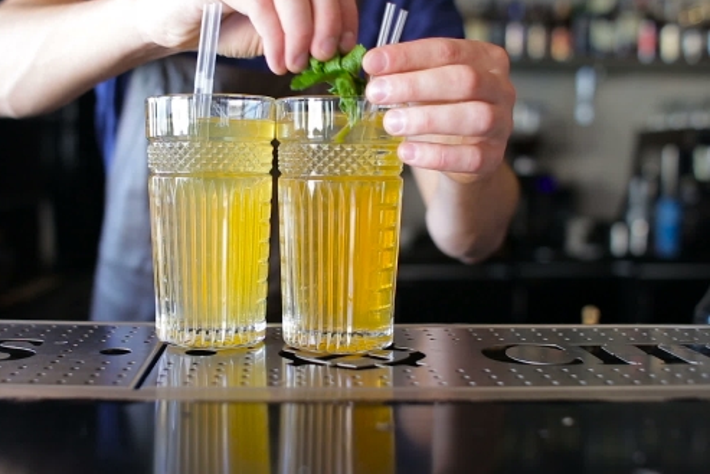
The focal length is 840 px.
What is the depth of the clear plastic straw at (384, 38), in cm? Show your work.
Edge pixels: (395, 4), (379, 108)
True size ~ 10.4 cm
Size in the image = sqrt((395 - 379)**2 + (108 - 4)**2) = 105 px
Depth = focal length * true size / size in the image = 840 * 10.4 / 105 = 83.2 cm
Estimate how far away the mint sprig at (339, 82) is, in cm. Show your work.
Edge pixels: (338, 54), (338, 142)
True size ~ 8.4 cm
Size in the image = 142 - 54 = 88 px
Depth = focal length * true size / size in the image = 840 * 8.4 / 88 = 80.2 cm
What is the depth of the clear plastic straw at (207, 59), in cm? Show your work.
Edge pixels: (213, 2), (200, 117)
True size ~ 11.1 cm
Size in the image = sqrt((213 - 200)**2 + (117 - 2)**2) = 116 px
Depth = focal length * true size / size in the image = 840 * 11.1 / 116 = 80.4 cm
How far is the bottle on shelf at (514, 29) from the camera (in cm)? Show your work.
Edge pixels: (515, 0), (515, 60)
True size ~ 23.8 cm
Size in the image = 60 - 0 = 60 px
Depth = focal length * true size / size in the image = 840 * 23.8 / 60 = 333.2 cm
